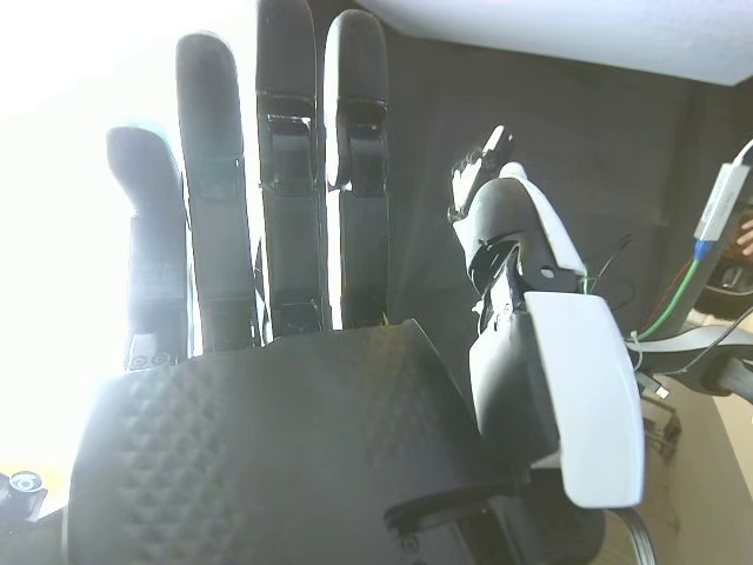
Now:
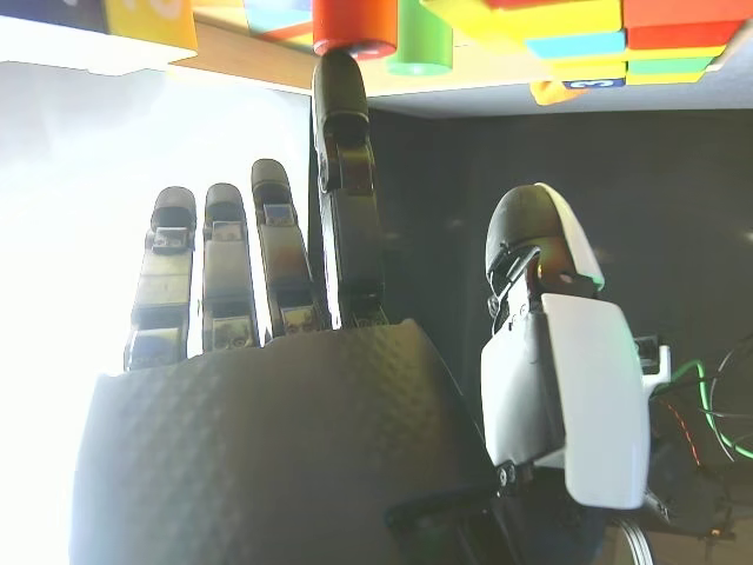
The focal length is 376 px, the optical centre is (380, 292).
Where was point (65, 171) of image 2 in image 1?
out of view
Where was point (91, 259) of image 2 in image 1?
[97, 71]
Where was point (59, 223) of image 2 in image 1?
[76, 27]
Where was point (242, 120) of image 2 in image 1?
out of view
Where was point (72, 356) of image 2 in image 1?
[64, 155]
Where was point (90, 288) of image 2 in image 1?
[91, 98]
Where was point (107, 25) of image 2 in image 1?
out of view
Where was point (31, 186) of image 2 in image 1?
out of view
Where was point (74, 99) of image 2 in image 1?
out of view
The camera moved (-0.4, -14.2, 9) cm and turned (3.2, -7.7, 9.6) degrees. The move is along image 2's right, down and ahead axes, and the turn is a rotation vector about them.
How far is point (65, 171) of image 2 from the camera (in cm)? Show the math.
Match in image 1: out of view, so can't triangulate
Depth by eye ≈ 34.0 cm
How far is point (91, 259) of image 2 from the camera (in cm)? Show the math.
Match in image 1: (97, 71)
Lens distortion: too large to triangulate
Depth by eye ≈ 37.0 cm
